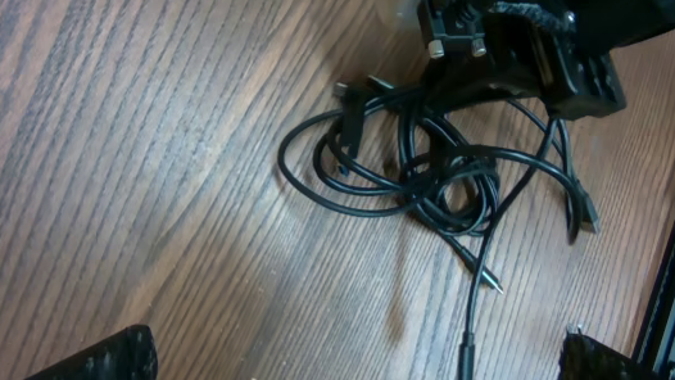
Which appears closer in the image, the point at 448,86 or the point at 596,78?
the point at 596,78

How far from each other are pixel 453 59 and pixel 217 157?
0.145m

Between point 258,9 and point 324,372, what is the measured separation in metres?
0.230

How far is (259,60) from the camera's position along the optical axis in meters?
0.262

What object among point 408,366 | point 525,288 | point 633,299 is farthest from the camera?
point 633,299

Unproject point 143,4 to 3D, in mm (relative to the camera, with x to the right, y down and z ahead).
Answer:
(-110, -105, 247)

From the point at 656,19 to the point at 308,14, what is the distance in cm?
18.9

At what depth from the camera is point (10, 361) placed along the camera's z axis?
0.727 ft

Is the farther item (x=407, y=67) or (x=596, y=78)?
(x=407, y=67)

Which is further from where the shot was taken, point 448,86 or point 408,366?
point 408,366

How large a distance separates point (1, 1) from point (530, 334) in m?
0.387

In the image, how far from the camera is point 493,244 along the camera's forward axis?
0.974 feet

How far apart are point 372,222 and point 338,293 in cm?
5.1

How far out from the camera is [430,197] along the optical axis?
272mm

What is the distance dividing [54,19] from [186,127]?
8.6 centimetres

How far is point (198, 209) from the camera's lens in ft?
0.815

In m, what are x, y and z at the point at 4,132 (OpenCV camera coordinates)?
(-0.172, -0.029, 0.227)

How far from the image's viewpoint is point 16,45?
0.230m

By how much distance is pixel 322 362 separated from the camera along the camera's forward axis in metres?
0.262

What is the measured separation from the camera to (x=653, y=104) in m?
0.344

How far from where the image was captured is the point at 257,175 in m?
0.258

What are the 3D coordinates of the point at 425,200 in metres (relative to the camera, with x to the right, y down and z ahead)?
(0.058, 0.007, 0.271)

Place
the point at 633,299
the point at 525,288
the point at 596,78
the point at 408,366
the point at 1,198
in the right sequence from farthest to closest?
1. the point at 633,299
2. the point at 525,288
3. the point at 408,366
4. the point at 1,198
5. the point at 596,78
